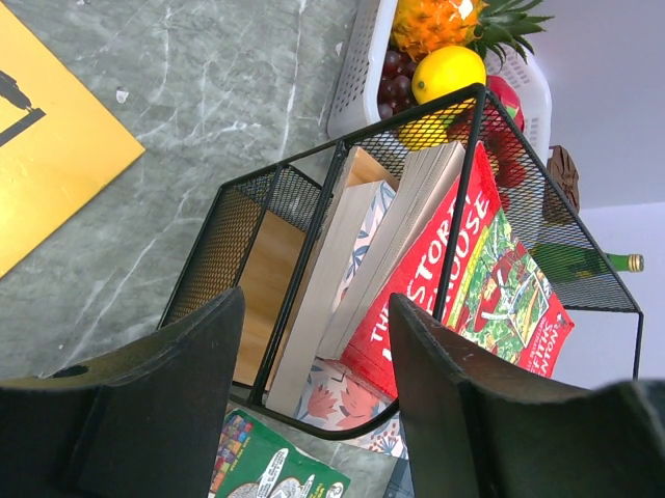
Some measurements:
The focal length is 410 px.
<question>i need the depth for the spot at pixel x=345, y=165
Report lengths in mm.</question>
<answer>About 227 mm.</answer>
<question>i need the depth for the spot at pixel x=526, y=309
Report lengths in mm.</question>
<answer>About 273 mm.</answer>
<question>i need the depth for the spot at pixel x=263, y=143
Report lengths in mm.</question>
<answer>About 391 mm.</answer>
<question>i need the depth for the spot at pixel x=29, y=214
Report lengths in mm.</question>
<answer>About 259 mm.</answer>
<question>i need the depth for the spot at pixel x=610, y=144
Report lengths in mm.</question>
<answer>About 650 mm.</answer>
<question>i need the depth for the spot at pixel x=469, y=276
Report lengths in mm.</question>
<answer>About 229 mm.</answer>
